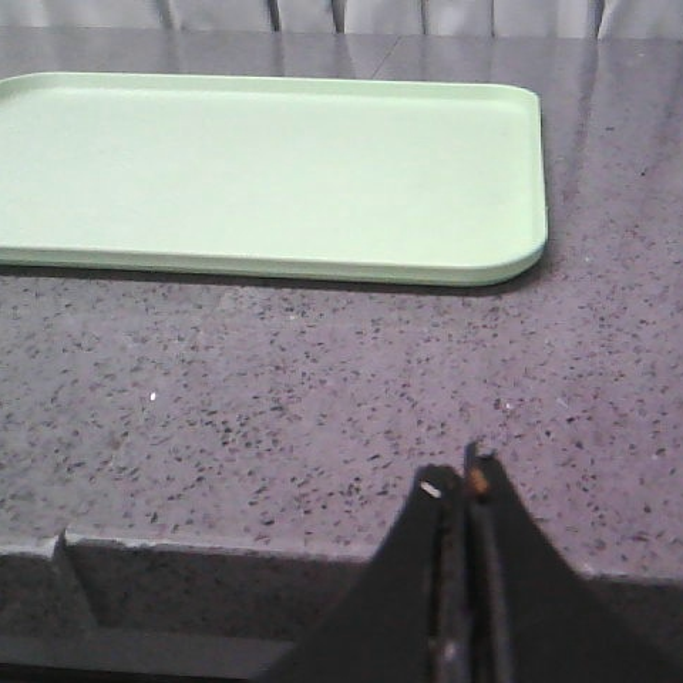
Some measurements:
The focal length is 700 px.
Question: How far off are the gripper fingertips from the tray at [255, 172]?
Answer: 30.9 centimeters

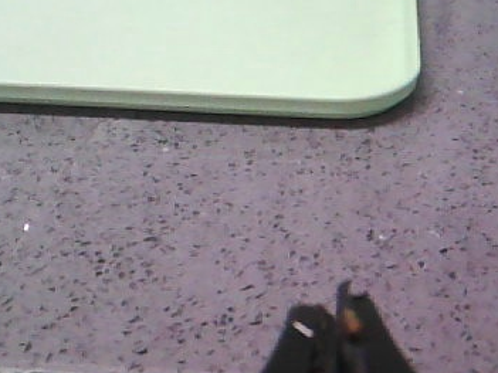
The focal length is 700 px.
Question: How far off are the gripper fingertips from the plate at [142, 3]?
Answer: 31.0 centimeters

